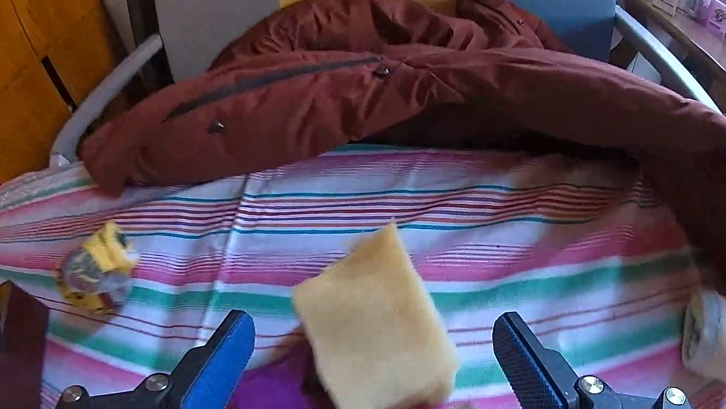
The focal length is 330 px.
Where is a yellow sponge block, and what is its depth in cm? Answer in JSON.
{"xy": [384, 351], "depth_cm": 12.7}
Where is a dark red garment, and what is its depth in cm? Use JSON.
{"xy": [330, 73], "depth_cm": 21.8}
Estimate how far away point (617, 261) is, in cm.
16.8
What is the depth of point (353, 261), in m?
0.144
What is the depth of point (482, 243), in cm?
19.4
